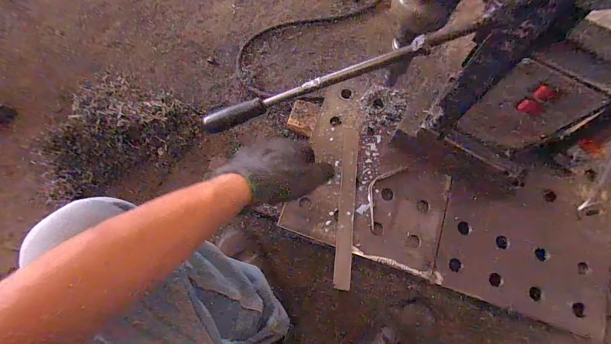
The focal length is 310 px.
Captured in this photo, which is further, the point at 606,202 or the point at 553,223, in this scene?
the point at 553,223

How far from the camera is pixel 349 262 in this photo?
0.585m

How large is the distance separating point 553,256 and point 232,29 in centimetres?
87.3

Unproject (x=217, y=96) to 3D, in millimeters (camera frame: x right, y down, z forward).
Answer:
(-225, -192, 783)

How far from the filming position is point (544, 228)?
510mm

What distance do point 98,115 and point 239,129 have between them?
1.005 ft

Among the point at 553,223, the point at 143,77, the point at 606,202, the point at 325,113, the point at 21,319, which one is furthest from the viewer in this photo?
the point at 143,77

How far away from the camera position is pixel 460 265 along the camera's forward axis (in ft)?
1.872

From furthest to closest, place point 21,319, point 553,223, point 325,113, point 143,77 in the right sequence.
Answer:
point 143,77, point 325,113, point 553,223, point 21,319

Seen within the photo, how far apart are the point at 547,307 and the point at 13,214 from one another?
1071 millimetres

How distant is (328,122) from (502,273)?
0.435 m

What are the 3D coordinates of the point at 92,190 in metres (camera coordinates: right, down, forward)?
(-0.484, 0.041, 0.699)

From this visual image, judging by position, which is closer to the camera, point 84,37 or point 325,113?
point 325,113

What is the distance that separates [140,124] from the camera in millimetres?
710

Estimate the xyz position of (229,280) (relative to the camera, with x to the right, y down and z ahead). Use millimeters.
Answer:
(-108, 153, 433)

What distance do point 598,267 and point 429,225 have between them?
0.242m

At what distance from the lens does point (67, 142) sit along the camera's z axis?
0.654 m

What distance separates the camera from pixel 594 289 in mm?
447

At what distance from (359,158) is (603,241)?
0.398 meters

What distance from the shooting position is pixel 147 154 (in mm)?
725

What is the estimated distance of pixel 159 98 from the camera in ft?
2.413

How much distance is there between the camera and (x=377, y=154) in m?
0.644

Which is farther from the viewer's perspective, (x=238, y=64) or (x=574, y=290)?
(x=238, y=64)
